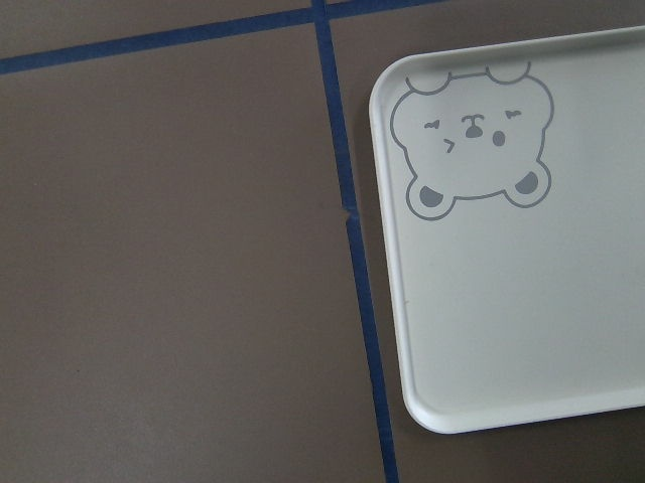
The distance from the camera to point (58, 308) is 33.4 cm.
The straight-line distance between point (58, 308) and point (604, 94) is 41.0 cm.
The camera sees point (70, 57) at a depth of 31.3 cm.
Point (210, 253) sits 33.1 cm from the camera.
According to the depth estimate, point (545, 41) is 31.1 cm from the camera.
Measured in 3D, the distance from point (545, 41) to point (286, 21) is 17.3 cm.
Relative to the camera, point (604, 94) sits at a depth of 32.0 cm.
